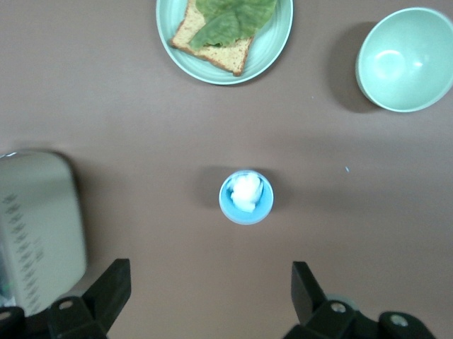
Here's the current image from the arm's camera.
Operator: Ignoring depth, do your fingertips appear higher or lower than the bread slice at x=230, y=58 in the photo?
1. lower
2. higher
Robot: 1. lower
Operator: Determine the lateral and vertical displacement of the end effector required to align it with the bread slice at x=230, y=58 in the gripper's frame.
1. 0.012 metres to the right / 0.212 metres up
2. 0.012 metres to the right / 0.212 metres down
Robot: 1. 0.012 metres to the right / 0.212 metres up
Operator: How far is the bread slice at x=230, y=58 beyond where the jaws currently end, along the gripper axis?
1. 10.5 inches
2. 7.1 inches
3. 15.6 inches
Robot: 1. 10.5 inches
